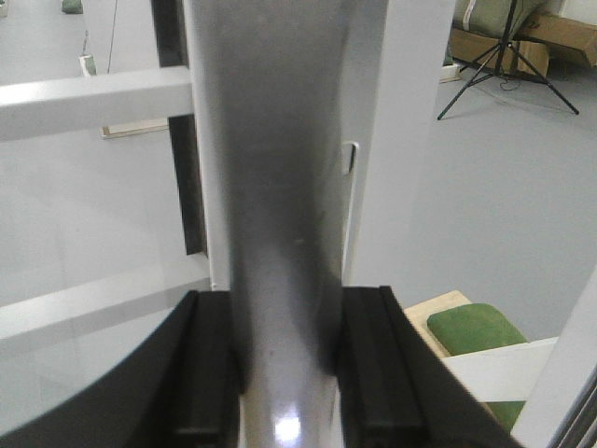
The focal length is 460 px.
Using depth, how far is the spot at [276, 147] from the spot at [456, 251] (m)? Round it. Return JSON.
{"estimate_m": 1.6}
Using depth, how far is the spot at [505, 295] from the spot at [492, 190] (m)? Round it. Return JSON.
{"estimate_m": 0.6}
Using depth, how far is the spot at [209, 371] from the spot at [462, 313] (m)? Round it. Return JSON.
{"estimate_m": 1.3}
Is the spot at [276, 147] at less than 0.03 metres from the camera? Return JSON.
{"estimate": false}
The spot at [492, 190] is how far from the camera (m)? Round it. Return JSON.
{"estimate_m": 1.9}
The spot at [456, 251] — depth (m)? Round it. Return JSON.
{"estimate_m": 1.6}
